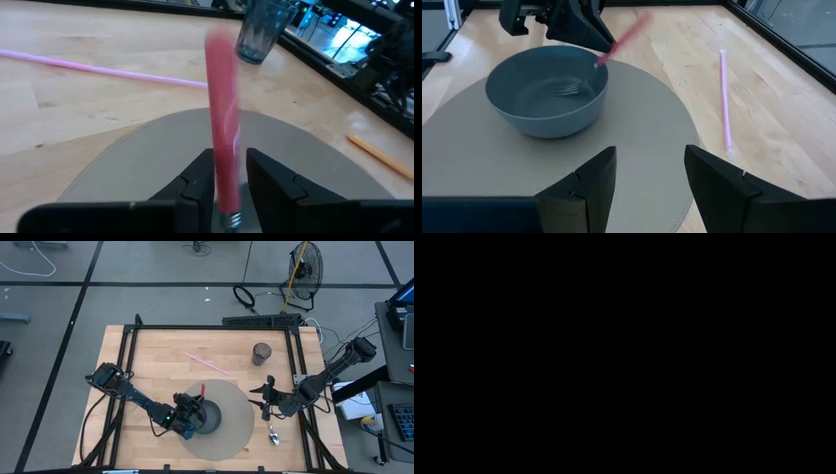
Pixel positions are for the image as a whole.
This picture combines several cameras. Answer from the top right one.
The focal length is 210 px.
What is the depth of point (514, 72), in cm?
32.1
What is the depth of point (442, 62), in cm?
39.5
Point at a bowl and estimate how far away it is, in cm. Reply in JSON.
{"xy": [546, 91], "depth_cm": 35.3}
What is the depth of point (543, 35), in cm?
48.7
